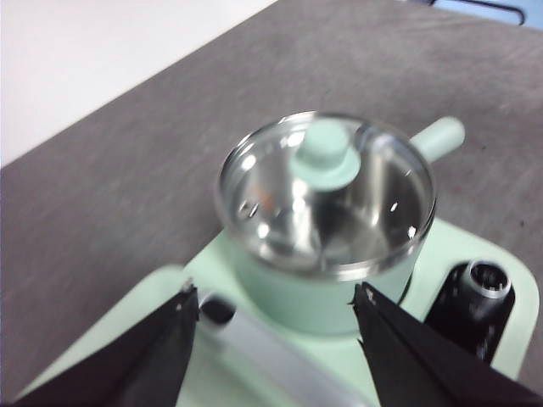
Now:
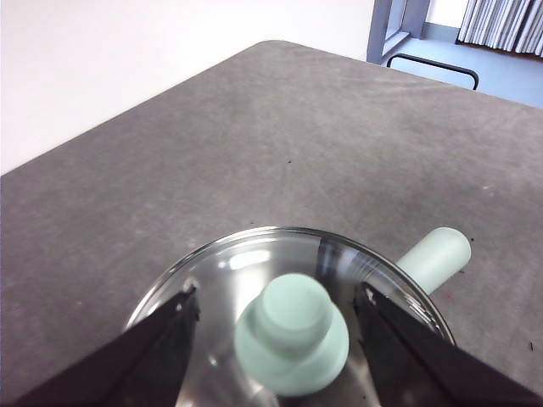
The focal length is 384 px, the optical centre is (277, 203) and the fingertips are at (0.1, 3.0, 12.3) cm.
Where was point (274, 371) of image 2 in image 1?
[313, 176]
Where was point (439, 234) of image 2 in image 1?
[440, 124]
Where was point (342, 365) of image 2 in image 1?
[354, 175]
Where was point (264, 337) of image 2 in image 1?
[308, 158]
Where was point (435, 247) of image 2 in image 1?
[436, 131]
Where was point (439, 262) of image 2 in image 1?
[437, 142]
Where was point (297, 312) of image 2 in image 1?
[327, 141]
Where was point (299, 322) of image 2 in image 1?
[328, 145]
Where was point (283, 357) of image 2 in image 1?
[319, 168]
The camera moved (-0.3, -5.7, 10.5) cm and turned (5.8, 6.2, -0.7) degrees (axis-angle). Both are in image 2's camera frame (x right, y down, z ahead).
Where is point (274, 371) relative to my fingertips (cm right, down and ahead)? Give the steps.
Match in image 1: (313, 176)
Lens distortion: small
With the camera's turn undone = (313, 176) rotated by (-5.8, -6.2, 0.7) degrees = (271, 215)
Parallax in y = 215 - 371 = -156 px
Pixels from centre = 215 - 203 = 12 px
Depth = (focal length * move down - pixels from centre * move ahead) / parallax = (384 * (-5.7) - 12 * 10.5) / (-156) = (-2188.8 - 126) / (-156) = -2314.8 / (-156) = 14.8 cm
Right of the camera = (x - centre x) * depth / focal length = (274 - 277) * 14.8 / 384 = -0.1 cm
Down from the camera = (y - centre y) * depth / focal length = (371 - 203) * 14.8 / 384 = 6.5 cm
From the fingertips = (right, down, depth) - fingertips = (-0.1, 6.5, 14.8) - (0.1, 3.0, 12.3) = (-0.2, 3.5, 2.5) cm
Between the fingers? no
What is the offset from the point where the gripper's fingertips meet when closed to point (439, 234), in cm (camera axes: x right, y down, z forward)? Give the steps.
Match in image 1: (440, 124)
Lens distortion: small
With the camera's turn undone = (440, 124) rotated by (-5.8, -6.2, 0.7) degrees = (392, 168)
Parallax in y = 168 - 234 = -66 px
Pixels from centre = 168 - 203 = -35 px
Depth = (focal length * move down - pixels from centre * move ahead) / parallax = (384 * (-5.7) - (-35) * 10.5) / (-66) = (-2188.8 - (-367.5)) / (-66) = -1821.3 / (-66) = 27.6 cm
Right of the camera = (x - centre x) * depth / focal length = (439 - 277) * 27.6 / 384 = 11.6 cm
Down from the camera = (y - centre y) * depth / focal length = (234 - 203) * 27.6 / 384 = 2.2 cm
From the fingertips = (right, down, depth) - fingertips = (11.6, 2.2, 27.6) - (0.1, 3.0, 12.3) = (11.5, -0.8, 15.3) cm
Between the fingers? no
